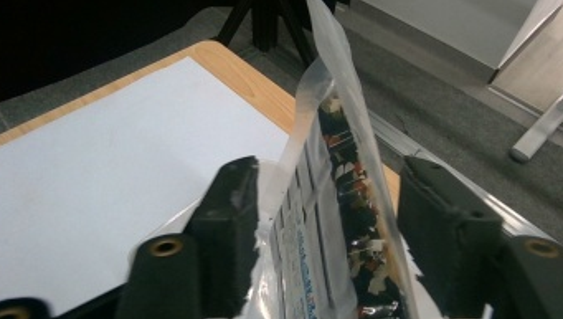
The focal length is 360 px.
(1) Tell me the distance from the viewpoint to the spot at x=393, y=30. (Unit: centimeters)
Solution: 169.6
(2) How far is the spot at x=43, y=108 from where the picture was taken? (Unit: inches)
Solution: 51.5
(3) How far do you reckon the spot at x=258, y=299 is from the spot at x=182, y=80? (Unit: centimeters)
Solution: 30.3
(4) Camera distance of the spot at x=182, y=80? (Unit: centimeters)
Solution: 47.6
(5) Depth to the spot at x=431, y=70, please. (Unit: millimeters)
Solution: 1536
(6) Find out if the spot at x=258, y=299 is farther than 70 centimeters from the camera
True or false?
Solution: False
